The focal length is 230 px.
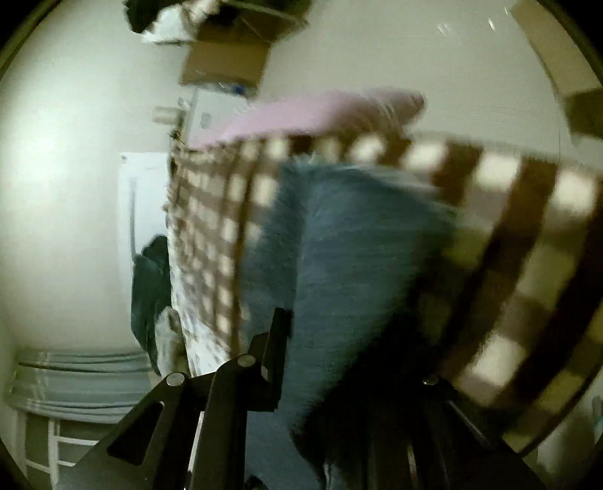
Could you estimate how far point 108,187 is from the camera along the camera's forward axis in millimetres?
1246

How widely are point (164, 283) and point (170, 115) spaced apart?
3.854 feet

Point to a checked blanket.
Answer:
[211, 234]

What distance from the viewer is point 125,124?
3.736 ft

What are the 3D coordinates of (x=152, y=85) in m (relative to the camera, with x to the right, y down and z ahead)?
(-1.067, -1.233, 1.117)

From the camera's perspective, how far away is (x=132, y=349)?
1788mm

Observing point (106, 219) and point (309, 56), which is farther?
point (106, 219)

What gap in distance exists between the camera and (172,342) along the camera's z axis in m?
0.515

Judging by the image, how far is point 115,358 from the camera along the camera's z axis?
5.273 feet

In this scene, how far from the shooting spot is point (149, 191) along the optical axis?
1.377 meters

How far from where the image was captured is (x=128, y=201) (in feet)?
4.373

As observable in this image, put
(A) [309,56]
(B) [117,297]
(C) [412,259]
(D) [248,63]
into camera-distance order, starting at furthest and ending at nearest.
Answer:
1. (B) [117,297]
2. (D) [248,63]
3. (A) [309,56]
4. (C) [412,259]

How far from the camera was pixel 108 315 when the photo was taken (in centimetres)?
156.3

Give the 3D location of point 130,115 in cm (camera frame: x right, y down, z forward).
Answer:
(-121.3, -99.6, 112.8)

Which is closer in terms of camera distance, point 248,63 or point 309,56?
point 309,56

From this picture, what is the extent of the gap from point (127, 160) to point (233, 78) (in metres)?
0.933

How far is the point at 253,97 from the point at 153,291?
1450 millimetres
